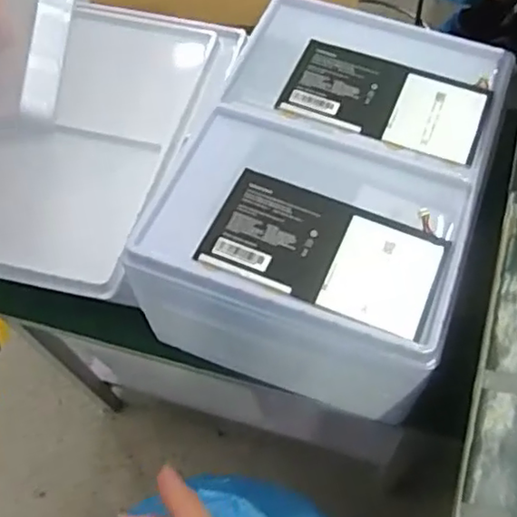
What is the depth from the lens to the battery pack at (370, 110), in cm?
54.3
